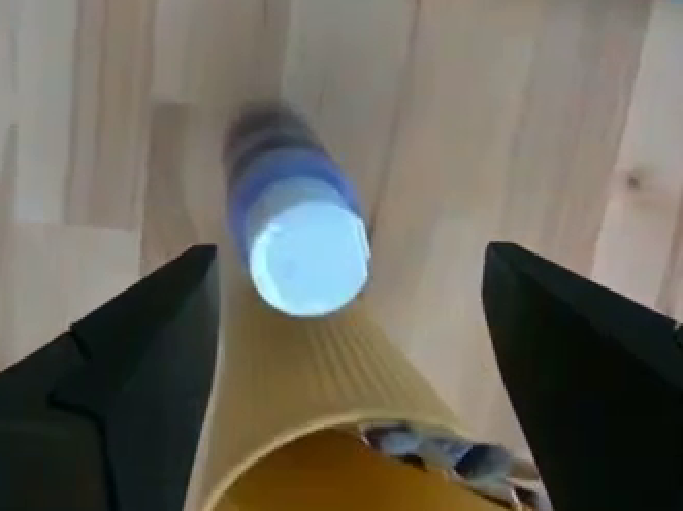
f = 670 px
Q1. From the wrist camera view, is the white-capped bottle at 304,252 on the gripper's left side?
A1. yes

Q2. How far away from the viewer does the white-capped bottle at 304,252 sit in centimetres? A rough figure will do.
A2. 15 cm

